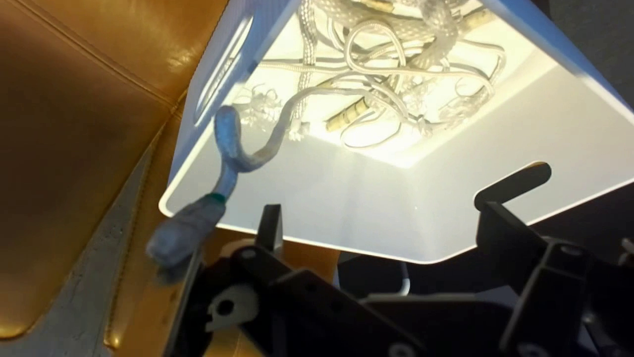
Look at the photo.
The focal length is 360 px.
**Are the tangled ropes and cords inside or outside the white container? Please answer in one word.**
Inside

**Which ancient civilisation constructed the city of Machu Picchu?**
Machu Picchu was constructed by the Inca civilisation.

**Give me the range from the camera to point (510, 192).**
43.8 cm.

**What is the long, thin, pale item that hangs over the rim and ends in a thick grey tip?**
It appears to be a cord or cable with a thick grey end.

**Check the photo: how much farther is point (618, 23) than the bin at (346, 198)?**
76.5 cm.

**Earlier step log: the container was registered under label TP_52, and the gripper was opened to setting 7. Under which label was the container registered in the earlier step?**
Label TP_52

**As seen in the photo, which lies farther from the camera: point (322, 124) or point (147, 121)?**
Point (322, 124).

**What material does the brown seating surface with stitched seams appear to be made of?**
Leather or imitation leather

